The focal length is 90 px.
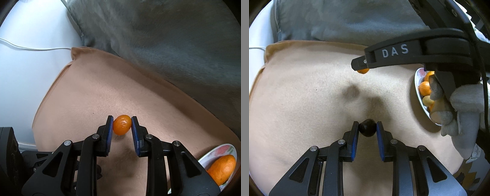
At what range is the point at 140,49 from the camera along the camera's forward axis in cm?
12.2

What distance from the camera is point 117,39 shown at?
15.6 cm

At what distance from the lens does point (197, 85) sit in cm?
8.6

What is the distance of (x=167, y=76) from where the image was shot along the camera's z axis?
12.7 centimetres

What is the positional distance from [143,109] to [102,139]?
0.350 feet

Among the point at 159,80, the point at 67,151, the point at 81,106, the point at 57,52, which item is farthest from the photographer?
the point at 57,52

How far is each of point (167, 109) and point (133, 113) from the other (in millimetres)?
64

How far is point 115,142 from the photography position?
0.157m

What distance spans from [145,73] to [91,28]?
18.6cm

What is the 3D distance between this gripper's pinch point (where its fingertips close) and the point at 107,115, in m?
0.059

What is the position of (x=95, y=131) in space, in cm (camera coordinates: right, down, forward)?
(-5.3, 7.4, 17.6)

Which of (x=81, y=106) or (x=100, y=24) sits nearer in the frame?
(x=100, y=24)

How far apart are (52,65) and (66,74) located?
0.219ft

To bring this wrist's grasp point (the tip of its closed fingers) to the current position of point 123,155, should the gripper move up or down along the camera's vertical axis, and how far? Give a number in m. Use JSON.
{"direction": "down", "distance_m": 0.072}

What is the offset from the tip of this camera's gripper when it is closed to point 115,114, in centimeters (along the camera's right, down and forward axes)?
(-1.1, 0.0, 4.7)

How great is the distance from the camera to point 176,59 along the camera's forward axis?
0.089 metres

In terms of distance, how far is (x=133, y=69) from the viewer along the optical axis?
0.199m

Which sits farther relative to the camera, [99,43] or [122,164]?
[99,43]

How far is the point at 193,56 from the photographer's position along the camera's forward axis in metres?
0.070

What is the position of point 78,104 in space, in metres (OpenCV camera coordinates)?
(-0.105, 0.021, 0.214)

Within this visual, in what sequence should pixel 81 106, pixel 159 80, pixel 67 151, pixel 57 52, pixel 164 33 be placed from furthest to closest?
pixel 57 52 → pixel 81 106 → pixel 159 80 → pixel 164 33 → pixel 67 151

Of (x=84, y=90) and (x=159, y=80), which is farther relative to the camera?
(x=84, y=90)

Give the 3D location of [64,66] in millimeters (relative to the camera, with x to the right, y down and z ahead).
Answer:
(-205, -106, 281)

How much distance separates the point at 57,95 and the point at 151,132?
28.8cm

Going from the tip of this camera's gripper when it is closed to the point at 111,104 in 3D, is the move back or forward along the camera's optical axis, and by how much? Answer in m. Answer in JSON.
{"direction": "forward", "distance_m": 0.058}

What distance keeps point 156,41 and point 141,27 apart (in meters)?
0.026

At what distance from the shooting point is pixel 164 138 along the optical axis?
134 mm
